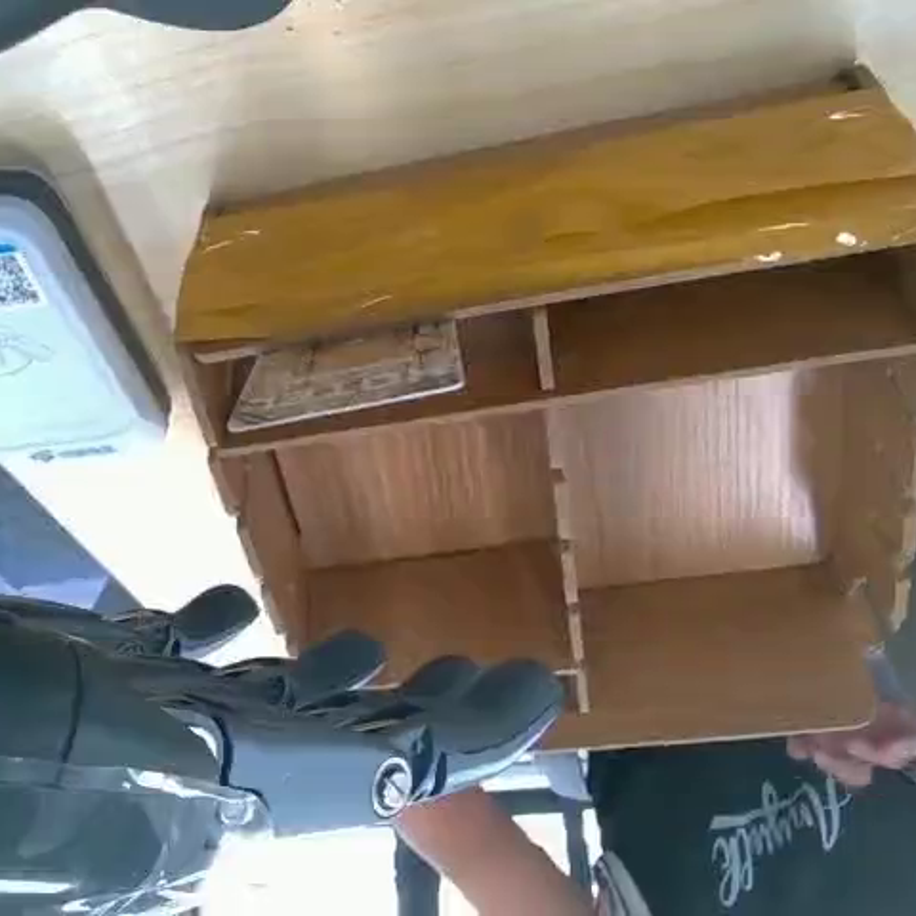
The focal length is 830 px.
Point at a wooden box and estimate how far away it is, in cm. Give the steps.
Position in the image: (626, 516)
Edge pixels: (541, 141), (667, 740)
Size in the image = sqrt((667 - 541)**2 + (740 - 141)**2) = 612 px
True size ~ 20.0 cm
Distance from the camera = focal length * true size / size in the image = 830 * 20.0 / 612 = 27.1 cm
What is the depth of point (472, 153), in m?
0.254
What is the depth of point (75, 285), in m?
0.270
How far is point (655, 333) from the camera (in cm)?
23.2
